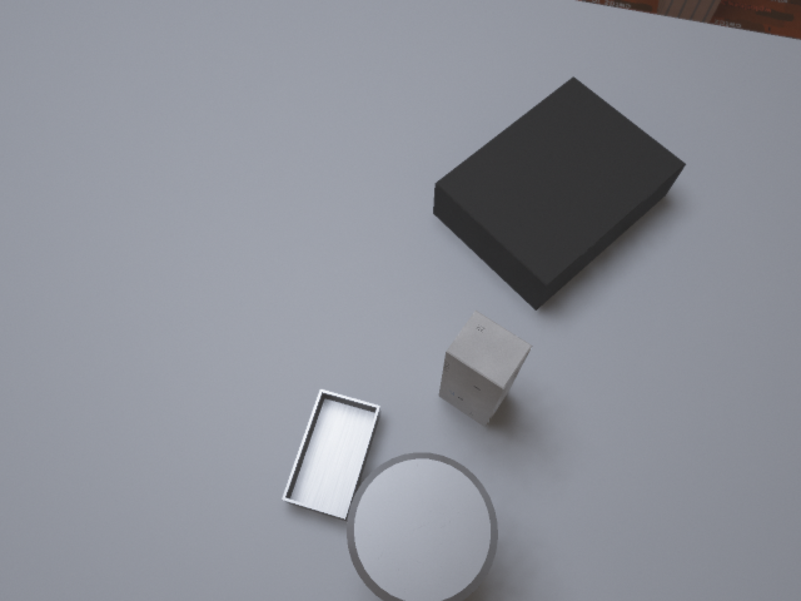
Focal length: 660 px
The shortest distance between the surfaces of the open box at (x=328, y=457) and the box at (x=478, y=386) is 4.1 cm.
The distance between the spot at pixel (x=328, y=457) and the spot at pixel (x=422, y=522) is 13.4 cm.
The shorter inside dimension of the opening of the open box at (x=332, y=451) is 3.9 cm.
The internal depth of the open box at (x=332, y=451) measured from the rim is 1.7 cm.
